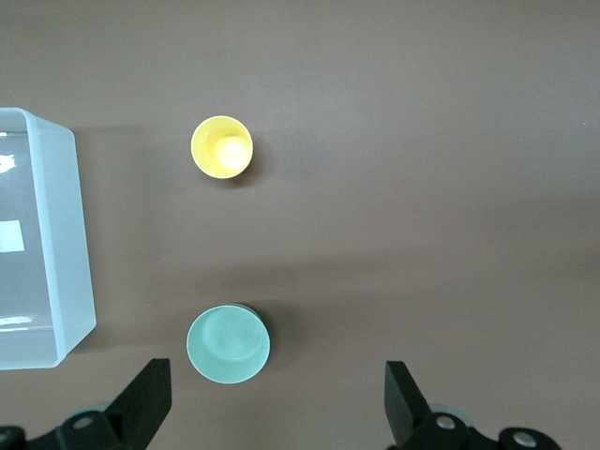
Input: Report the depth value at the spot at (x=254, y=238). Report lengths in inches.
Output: 21.6 in
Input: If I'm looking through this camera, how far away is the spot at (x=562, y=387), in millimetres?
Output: 599 mm
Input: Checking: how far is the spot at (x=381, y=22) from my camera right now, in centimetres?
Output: 51.1 cm
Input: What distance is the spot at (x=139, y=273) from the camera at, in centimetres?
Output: 55.3 cm
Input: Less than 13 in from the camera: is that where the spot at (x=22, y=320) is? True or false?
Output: false
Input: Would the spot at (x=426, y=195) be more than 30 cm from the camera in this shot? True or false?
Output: true
